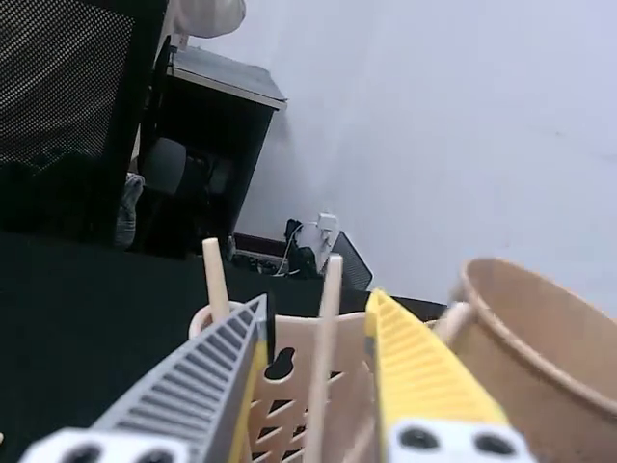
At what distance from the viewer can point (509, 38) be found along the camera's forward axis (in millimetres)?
973

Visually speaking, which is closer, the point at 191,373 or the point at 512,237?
the point at 191,373

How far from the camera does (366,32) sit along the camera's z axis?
148.0 centimetres

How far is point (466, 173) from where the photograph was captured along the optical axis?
1.020 metres

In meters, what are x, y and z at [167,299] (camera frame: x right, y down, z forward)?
(-0.119, 0.067, 0.402)

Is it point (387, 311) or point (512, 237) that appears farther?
point (512, 237)

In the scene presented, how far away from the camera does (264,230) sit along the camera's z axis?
1790 mm

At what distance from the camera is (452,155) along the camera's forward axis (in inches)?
42.02

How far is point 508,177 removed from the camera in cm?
91.6

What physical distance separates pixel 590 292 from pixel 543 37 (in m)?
0.521

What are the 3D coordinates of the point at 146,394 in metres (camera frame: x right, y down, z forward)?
(-0.030, 0.033, 0.086)

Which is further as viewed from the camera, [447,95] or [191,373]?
[447,95]

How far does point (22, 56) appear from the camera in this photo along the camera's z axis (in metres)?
0.481

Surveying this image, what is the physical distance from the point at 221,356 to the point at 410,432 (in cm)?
4.5

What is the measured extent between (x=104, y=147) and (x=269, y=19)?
45.84 inches

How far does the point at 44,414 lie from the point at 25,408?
0.039 ft

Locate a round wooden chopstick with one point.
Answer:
(323, 367)

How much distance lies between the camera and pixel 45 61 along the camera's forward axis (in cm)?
49.2

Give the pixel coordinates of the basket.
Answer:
(290, 370)
